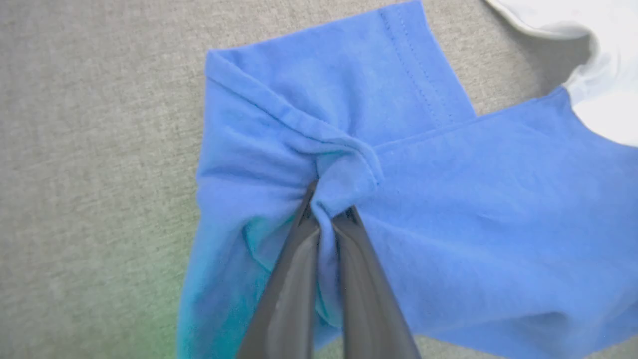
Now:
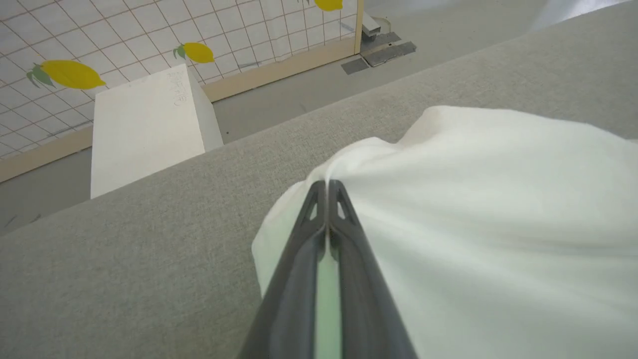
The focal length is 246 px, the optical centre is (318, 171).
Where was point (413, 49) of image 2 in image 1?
out of view
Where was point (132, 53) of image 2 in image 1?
out of view
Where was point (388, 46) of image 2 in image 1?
out of view
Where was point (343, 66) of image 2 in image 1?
out of view
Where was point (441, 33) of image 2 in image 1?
out of view
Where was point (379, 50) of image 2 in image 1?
out of view
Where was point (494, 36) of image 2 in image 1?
out of view
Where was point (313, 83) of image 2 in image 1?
out of view
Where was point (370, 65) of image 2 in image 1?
out of view
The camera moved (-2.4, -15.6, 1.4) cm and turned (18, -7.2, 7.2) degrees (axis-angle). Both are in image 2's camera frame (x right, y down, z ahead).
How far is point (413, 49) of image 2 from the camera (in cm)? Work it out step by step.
Same point in image 1: out of view, so can't triangulate
Estimated depth ≈ 78.5 cm
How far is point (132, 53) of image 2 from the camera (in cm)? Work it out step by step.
Same point in image 1: out of view, so can't triangulate
Estimated depth ≈ 53.2 cm
